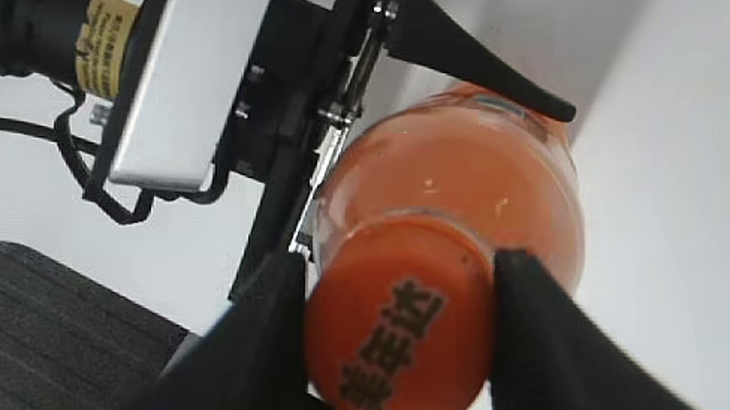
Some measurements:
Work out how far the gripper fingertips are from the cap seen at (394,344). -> 1.9 cm
